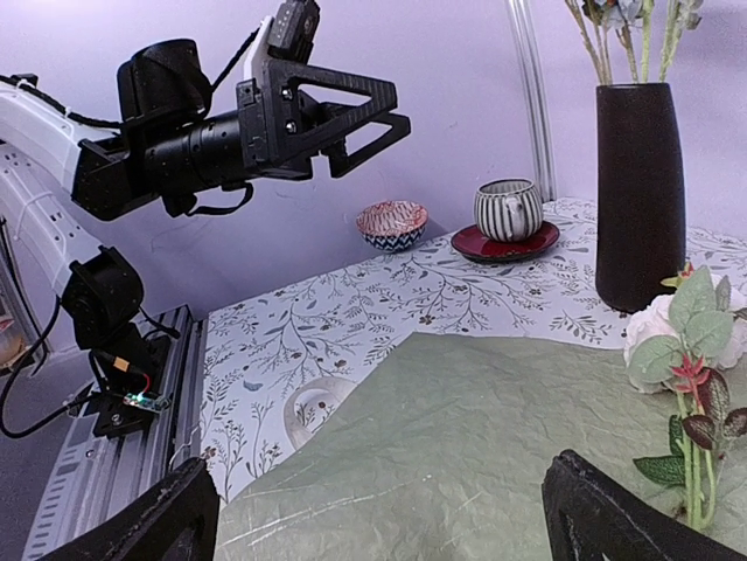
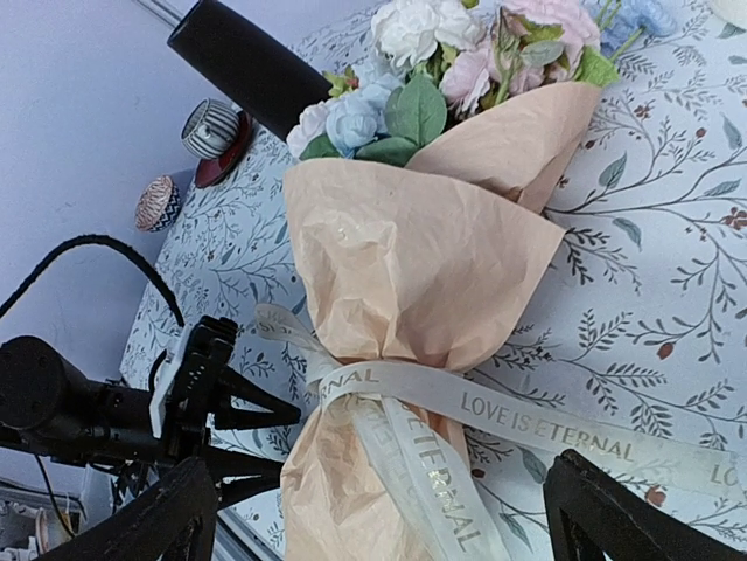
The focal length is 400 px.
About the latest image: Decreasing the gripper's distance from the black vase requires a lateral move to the left.
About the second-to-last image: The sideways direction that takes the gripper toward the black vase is right.
